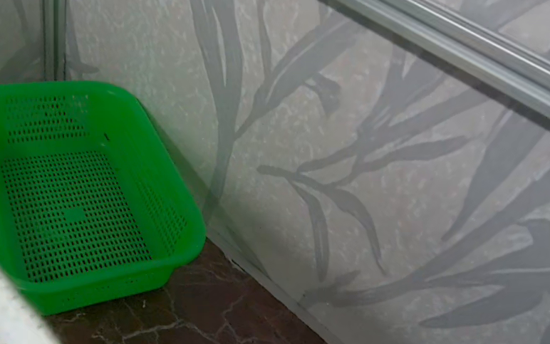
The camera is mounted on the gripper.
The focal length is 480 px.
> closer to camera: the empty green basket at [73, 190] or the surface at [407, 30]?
surface at [407, 30]
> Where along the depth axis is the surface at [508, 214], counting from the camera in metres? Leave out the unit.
0.525
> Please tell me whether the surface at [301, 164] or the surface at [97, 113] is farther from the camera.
surface at [97, 113]
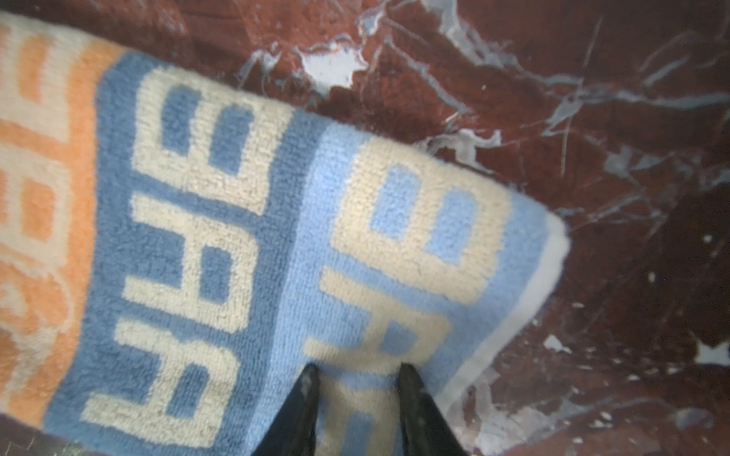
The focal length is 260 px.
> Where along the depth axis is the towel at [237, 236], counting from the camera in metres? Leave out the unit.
0.080
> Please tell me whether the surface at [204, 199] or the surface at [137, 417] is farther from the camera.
surface at [137, 417]
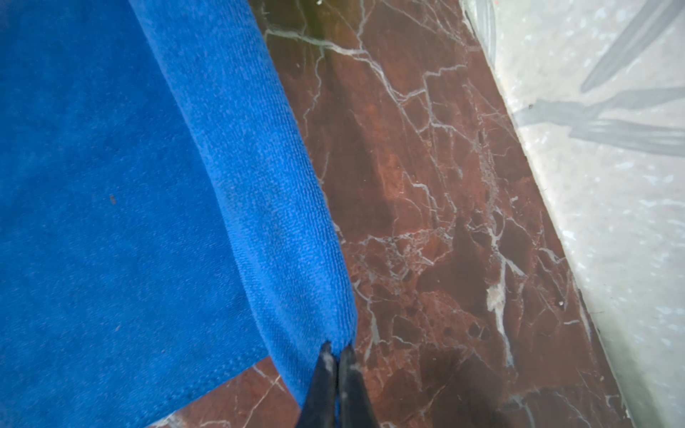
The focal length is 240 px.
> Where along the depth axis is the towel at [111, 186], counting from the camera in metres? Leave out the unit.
0.128
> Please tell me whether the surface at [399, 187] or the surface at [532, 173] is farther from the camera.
surface at [532, 173]
